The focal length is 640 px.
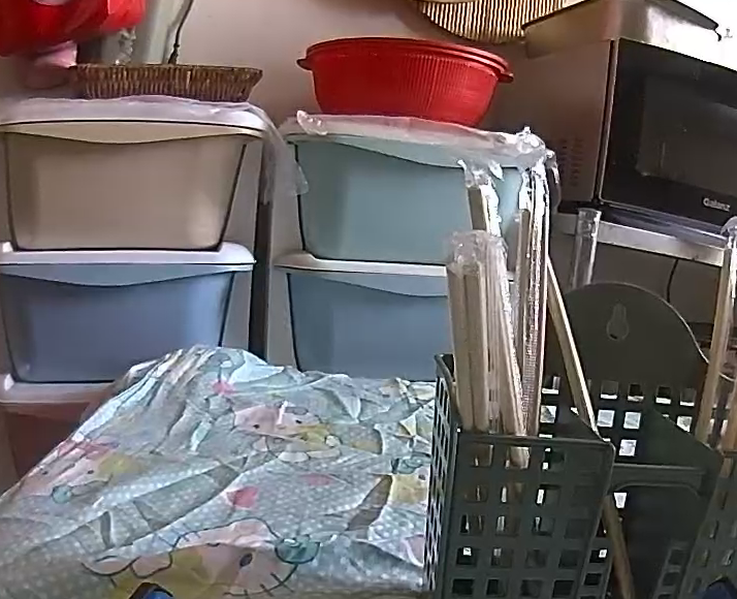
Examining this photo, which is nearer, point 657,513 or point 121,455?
point 657,513

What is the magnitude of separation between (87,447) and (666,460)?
1.287ft

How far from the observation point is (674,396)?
29.2cm

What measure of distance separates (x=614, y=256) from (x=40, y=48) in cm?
116.2

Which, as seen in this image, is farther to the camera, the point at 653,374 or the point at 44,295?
the point at 44,295

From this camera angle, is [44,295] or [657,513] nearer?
[657,513]

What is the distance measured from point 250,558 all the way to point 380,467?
167 millimetres

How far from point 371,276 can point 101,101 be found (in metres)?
0.390

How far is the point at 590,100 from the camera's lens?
88.0 centimetres

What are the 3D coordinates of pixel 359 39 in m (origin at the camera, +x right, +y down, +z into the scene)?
(-0.017, -0.344, 0.792)

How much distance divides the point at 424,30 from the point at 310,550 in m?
1.023

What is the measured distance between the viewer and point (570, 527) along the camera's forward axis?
227mm

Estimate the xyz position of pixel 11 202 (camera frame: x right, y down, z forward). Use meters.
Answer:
(-0.434, -0.135, 0.687)

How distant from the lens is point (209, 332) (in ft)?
2.544

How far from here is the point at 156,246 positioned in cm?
73.5

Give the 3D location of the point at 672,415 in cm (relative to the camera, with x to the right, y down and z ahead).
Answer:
(15.3, 5.5, 29.2)

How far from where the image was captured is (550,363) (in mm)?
289

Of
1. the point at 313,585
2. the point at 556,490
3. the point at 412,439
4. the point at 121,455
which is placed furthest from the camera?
the point at 412,439

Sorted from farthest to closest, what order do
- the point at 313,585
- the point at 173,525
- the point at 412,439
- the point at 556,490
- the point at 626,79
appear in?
1. the point at 626,79
2. the point at 412,439
3. the point at 173,525
4. the point at 313,585
5. the point at 556,490

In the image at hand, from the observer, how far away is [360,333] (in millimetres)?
804

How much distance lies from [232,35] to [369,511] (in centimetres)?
89.7

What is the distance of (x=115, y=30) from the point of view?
2.835ft

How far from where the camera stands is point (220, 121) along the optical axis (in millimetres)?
708
